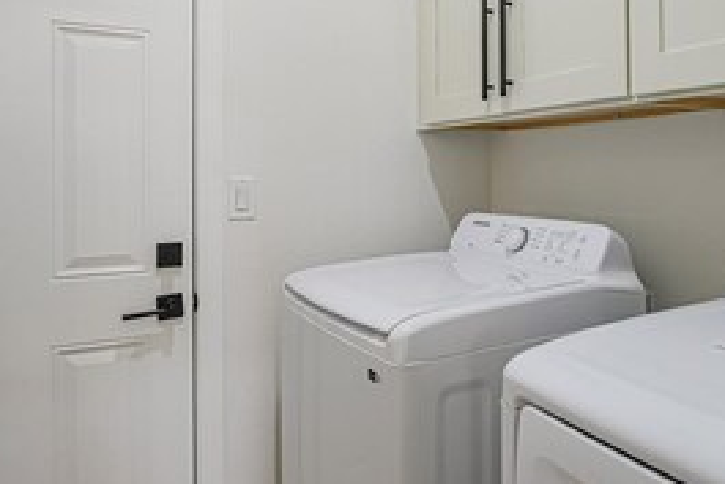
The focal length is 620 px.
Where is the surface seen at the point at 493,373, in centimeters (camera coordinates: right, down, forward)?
(26, 24, 121)

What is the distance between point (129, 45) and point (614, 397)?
1.48 meters

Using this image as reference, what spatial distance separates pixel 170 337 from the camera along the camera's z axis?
1.81 m

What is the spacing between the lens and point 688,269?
4.86 feet

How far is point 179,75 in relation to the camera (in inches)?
68.1

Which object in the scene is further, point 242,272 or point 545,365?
point 242,272

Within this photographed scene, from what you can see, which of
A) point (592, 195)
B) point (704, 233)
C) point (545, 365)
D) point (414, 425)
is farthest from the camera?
point (592, 195)

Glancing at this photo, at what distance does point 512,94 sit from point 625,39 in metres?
0.38

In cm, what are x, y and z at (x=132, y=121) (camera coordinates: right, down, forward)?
(-59, -33, 171)

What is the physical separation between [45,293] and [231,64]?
759 millimetres

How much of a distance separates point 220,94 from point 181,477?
106 centimetres

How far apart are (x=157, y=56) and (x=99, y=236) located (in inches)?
19.6

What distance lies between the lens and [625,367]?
827 mm

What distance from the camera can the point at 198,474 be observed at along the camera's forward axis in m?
1.87

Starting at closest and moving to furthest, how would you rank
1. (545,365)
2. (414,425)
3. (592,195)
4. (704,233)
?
(545,365)
(414,425)
(704,233)
(592,195)

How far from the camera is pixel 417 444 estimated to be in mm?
1154

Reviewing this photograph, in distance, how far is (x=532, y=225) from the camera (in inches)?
65.4

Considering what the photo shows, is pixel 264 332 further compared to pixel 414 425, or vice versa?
pixel 264 332

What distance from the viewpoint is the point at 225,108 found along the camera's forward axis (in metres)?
1.79

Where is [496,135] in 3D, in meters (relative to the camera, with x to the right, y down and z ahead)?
(0.50, -0.40, 2.17)

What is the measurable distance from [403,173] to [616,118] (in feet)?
2.31

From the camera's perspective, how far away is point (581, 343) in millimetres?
934
